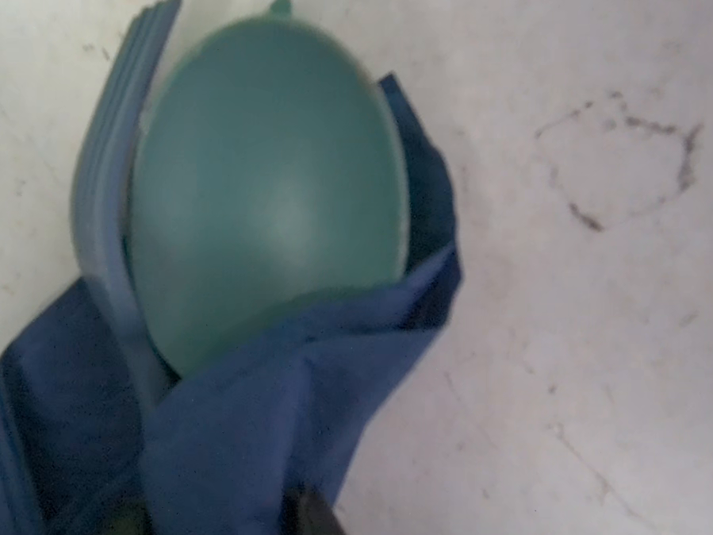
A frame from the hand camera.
Camera distance of point (120, 68) (cm)? Answer: 7.9
distance from point (386, 3) to point (568, 533) (cm)? Answer: 9.2
Distance, point (120, 68) to point (105, 453) (cm)? Answer: 6.3
Give me the range from the camera to point (568, 533). I need it in cm. Answer: 11.2
Need to know how much deeper point (579, 461) is than point (386, 3). I need it in cm. Answer: 2.0
I'd like the distance from the camera to point (474, 43). I need it in cm. Answer: 9.3
Estimate how far from the lens point (107, 361) is. I need it in cm. Answer: 8.8
